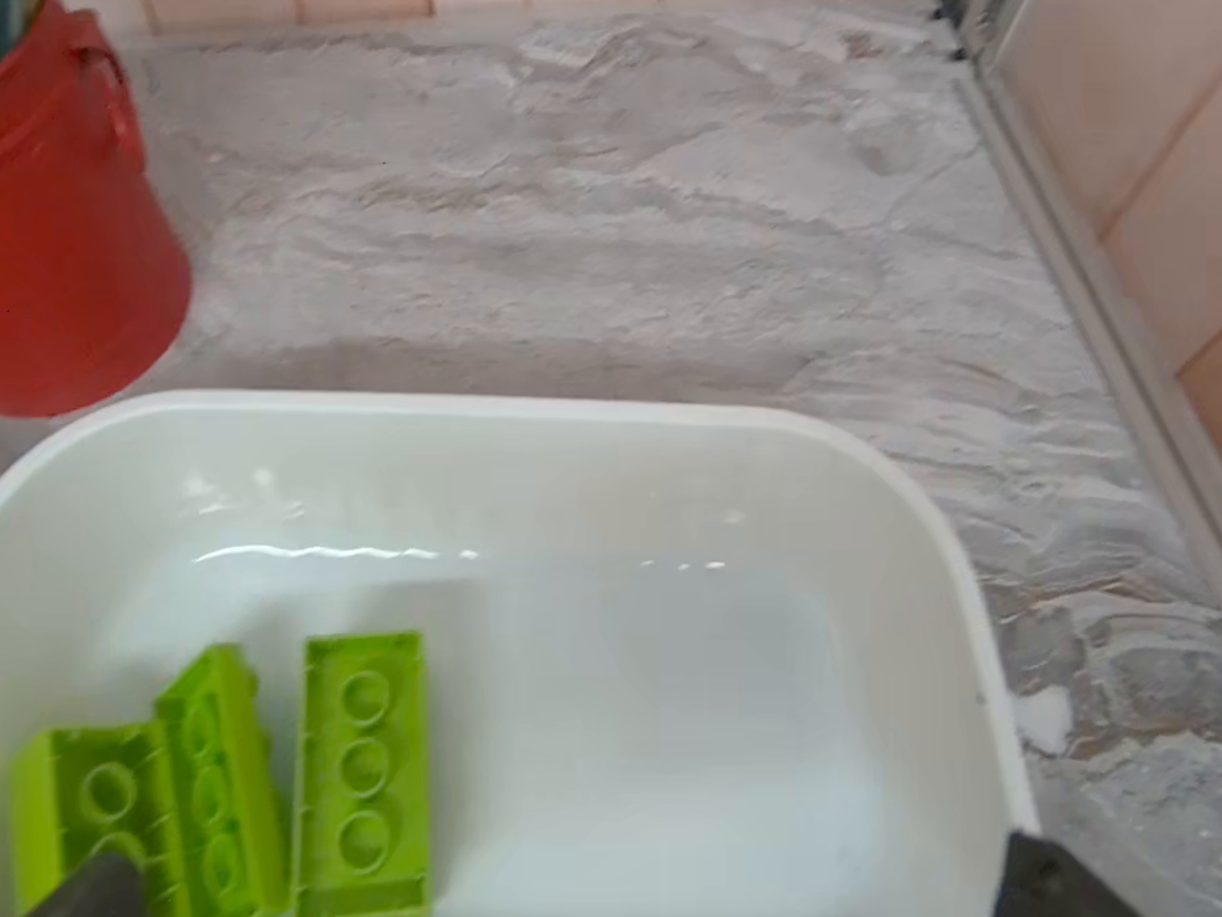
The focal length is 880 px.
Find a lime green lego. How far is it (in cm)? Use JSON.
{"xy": [361, 749], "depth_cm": 22.3}
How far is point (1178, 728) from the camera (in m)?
0.255
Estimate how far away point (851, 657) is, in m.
0.252
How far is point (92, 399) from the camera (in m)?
0.301
